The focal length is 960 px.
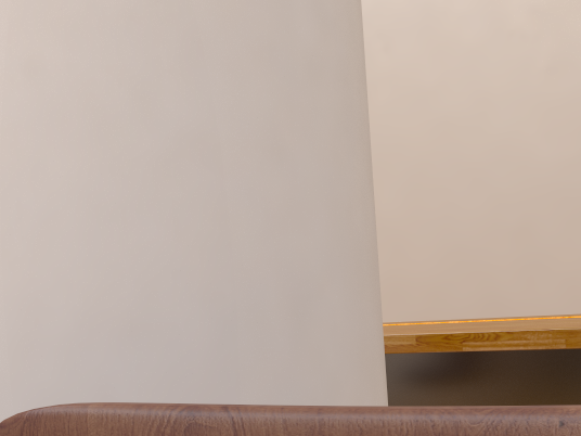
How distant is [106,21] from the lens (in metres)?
0.60

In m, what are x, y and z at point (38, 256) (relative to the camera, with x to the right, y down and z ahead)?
(-0.15, 0.02, 0.58)

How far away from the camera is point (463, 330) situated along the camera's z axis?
8.06 feet

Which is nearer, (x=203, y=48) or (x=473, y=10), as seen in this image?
(x=203, y=48)

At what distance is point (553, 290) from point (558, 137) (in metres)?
0.74

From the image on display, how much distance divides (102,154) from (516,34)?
4592mm

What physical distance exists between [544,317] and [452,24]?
8.22 feet

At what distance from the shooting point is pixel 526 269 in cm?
485

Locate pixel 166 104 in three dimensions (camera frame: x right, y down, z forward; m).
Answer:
(-0.08, -0.07, 0.60)

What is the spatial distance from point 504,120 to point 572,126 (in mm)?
330

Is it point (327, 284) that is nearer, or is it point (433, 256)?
point (327, 284)

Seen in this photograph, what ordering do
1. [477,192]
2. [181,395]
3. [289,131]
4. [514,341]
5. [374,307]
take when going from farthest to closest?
1. [477,192]
2. [514,341]
3. [374,307]
4. [289,131]
5. [181,395]

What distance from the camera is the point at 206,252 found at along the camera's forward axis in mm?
602

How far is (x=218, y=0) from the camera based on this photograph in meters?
0.62

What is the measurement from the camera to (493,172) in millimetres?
4951

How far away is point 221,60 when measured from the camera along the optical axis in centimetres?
62

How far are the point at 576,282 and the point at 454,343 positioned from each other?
254 centimetres

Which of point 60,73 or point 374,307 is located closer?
point 60,73

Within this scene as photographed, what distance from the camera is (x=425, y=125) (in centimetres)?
512

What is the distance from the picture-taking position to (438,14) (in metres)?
5.12

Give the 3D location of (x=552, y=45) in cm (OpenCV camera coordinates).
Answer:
(126, -83, 485)

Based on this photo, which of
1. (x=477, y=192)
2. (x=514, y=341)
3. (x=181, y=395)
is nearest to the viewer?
(x=181, y=395)

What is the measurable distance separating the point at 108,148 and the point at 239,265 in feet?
0.36
